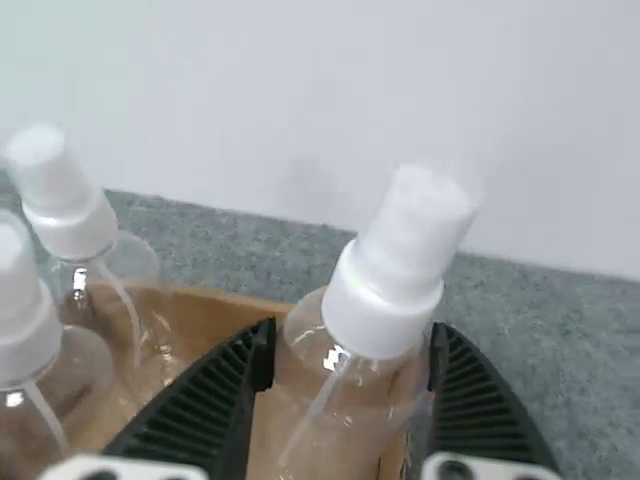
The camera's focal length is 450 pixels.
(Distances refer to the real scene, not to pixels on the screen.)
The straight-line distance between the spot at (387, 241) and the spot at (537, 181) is 22.4 cm.
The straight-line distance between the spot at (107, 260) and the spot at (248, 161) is 17.9 cm.
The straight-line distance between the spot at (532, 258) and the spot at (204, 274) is 22.2 cm.
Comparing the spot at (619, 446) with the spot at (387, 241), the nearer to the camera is the spot at (387, 241).
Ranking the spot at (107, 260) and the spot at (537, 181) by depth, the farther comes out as the spot at (537, 181).
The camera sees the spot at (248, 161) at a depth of 32.4 cm.
